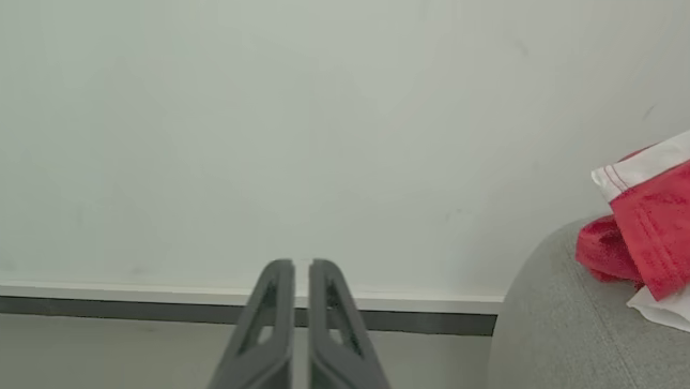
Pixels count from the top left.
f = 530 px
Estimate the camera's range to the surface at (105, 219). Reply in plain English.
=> The distance from the camera to the surface at (105, 219) is 78.6 centimeters.
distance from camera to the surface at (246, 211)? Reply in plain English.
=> From where the picture was taken, the surface at (246, 211) is about 75.5 centimeters away.
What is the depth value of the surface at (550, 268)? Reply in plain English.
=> Relative to the camera, the surface at (550, 268) sits at a depth of 43.0 centimeters.
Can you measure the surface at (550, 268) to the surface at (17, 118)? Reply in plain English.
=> The distance separating the surface at (550, 268) and the surface at (17, 118) is roughly 71.8 centimeters.
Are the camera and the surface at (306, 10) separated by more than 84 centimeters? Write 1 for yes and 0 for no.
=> 0
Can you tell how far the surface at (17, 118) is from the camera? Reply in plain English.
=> Looking through the camera, the surface at (17, 118) is about 72.7 centimeters away.
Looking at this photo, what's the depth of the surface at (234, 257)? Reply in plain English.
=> The picture puts the surface at (234, 257) at a depth of 79.2 centimeters.
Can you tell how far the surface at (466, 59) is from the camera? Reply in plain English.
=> The picture puts the surface at (466, 59) at a depth of 63.8 centimeters.
